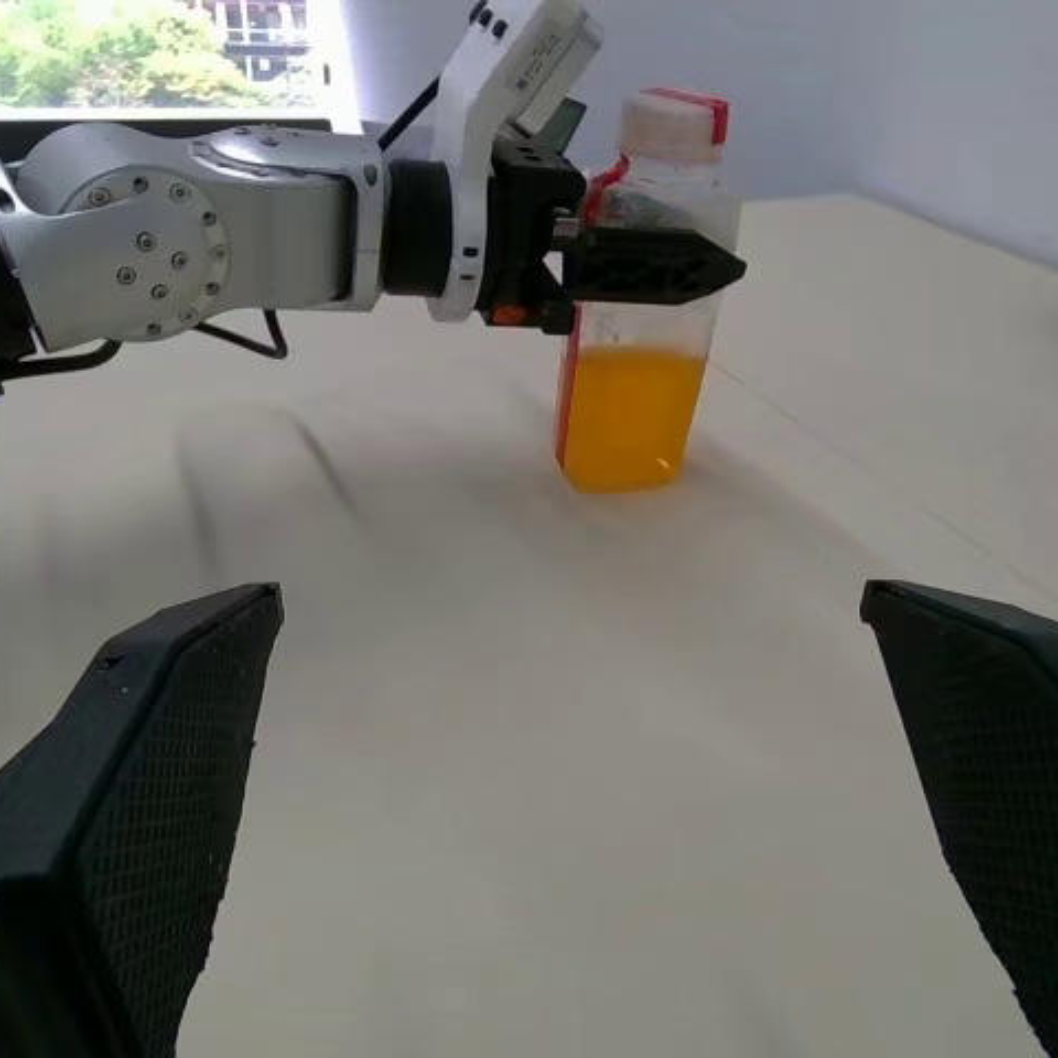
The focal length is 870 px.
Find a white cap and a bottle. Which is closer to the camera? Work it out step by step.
White cap: pixel (666, 122), depth ~ 30.7 cm
Bottle: pixel (633, 364), depth ~ 36.2 cm
Comparison: 30.7 < 36.2
Closer to the camera: white cap
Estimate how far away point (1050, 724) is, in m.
0.071
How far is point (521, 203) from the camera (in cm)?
31.3
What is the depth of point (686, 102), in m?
0.308
